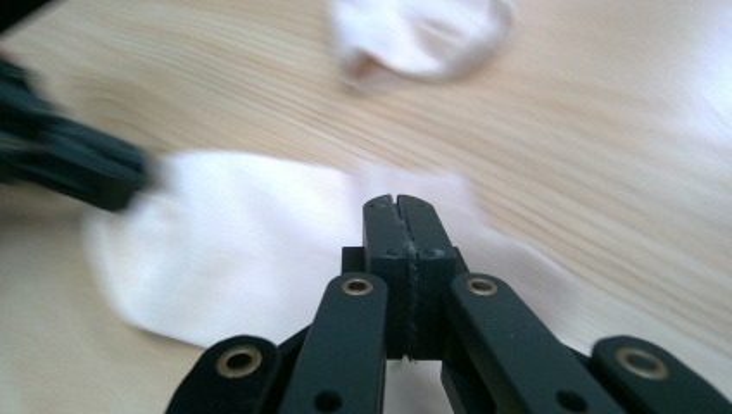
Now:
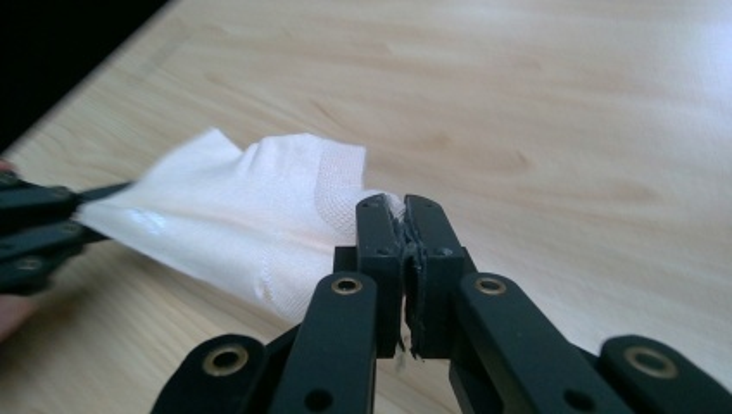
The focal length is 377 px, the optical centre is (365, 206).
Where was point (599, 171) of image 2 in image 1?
out of view
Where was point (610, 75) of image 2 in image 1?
out of view
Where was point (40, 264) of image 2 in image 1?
moved
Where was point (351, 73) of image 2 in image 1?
out of view
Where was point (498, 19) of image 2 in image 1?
out of view
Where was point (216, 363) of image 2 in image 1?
on the gripper
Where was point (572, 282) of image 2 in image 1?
[680, 36]
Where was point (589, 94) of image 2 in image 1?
out of view
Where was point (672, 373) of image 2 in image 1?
on the gripper
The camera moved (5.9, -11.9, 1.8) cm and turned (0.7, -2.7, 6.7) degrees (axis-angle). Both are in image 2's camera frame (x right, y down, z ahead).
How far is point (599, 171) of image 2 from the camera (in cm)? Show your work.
Match in image 1: out of view, so can't triangulate
Depth ≈ 16.2 cm
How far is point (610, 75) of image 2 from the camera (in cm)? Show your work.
Match in image 1: out of view, so can't triangulate
Depth ≈ 18.7 cm
